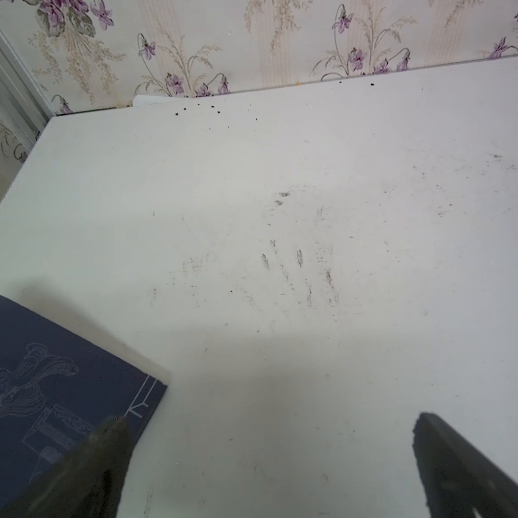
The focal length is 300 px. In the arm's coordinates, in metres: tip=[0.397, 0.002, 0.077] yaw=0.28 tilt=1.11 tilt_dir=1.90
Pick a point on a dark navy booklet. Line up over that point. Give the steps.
Dark navy booklet: pixel (5, 393)
Going straight down, the gripper lands at: (286, 454)
Gap right in the image ≈ -0.164 m
Gap up in the image ≈ 0.030 m
Image right, in the arm's axes = (cos(yaw), sin(yaw)) = (cos(0.28), sin(0.28)) = (0.961, 0.276)
Image up, in the arm's axes = (-sin(yaw), cos(yaw)) = (-0.276, 0.961)
Move = gap right * image right + gap up * image up = -0.164 * (0.961, 0.276) + 0.030 * (-0.276, 0.961) = (-0.166, -0.016) m
Target = tip + move = (0.397, 0.002) + (-0.166, -0.016) = (0.231, -0.014) m
Length of the move = sqrt((-0.166)^2 + (-0.016)^2) = 0.167 m
Already lined up (within 0.02 m)? 0.167 >= 0.02, so no
